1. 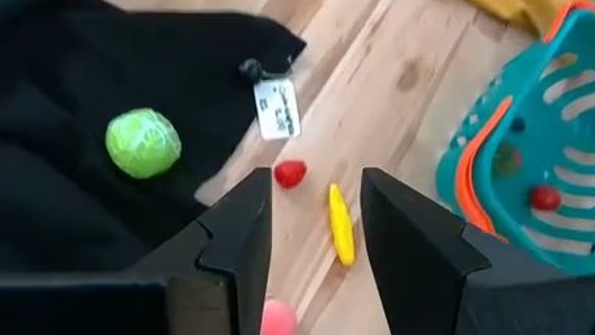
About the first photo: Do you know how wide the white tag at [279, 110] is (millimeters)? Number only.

35

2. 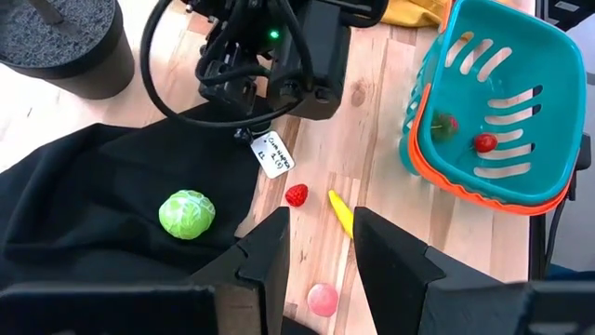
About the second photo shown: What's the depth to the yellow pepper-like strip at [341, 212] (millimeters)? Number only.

344

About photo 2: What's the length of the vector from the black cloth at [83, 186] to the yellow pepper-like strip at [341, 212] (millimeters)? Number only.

272

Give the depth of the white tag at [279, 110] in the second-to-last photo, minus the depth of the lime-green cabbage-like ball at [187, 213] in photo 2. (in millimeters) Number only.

81

